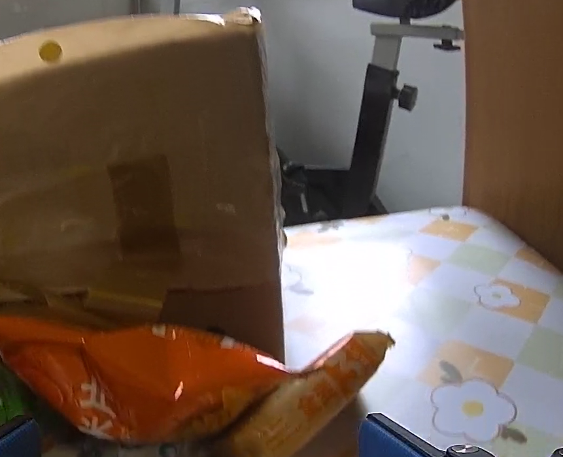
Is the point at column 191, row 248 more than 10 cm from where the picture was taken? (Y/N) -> Y
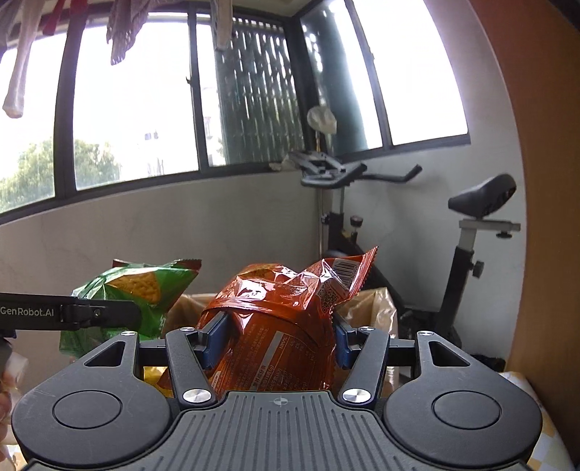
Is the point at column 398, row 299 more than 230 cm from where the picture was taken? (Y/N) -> N
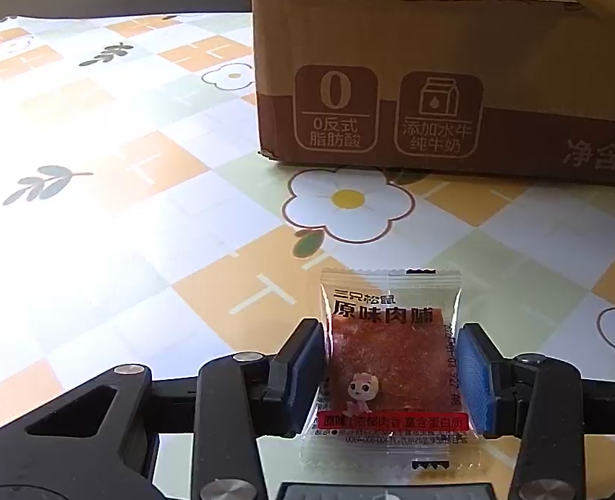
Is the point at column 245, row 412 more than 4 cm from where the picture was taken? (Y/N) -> Y
